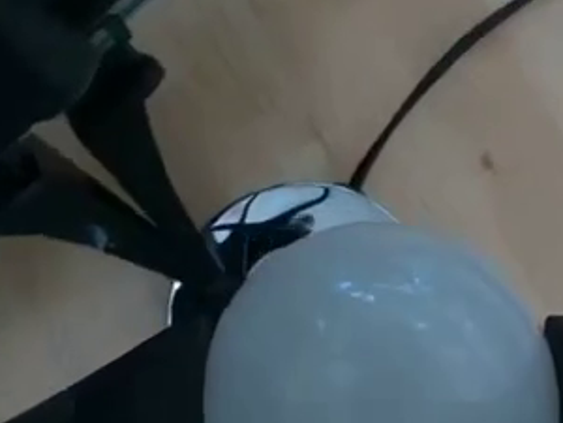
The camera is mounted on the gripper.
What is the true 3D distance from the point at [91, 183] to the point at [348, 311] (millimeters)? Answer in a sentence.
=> The real-world distance between the point at [91, 183] and the point at [348, 311] is approximately 117 mm.
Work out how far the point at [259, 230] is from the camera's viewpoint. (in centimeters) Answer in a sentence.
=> From the lens, the point at [259, 230] is about 21.8 cm away.
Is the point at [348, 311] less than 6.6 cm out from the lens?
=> no
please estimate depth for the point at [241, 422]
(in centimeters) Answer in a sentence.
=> The z-distance from the camera to the point at [241, 422] is 9.1 cm.
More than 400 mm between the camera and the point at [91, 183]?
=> no
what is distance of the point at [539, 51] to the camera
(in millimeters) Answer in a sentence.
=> Looking through the camera, the point at [539, 51] is about 241 mm away.
